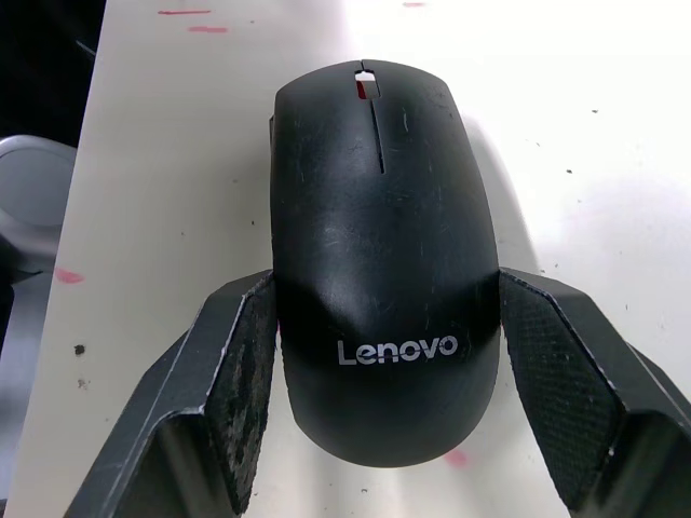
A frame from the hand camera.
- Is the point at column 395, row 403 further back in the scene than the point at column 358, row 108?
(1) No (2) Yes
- (1)
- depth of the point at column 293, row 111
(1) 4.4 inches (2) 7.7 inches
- (1)
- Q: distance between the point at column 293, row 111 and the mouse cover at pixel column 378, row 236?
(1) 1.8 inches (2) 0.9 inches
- (1)
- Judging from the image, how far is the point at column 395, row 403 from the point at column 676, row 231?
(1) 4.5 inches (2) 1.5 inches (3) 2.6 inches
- (1)
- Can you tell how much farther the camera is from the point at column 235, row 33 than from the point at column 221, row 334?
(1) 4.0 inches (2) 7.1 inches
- (1)
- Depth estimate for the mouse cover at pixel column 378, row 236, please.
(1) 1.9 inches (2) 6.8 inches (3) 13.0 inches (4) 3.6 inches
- (4)
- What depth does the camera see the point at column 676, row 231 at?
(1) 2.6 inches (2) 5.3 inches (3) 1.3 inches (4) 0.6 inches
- (2)
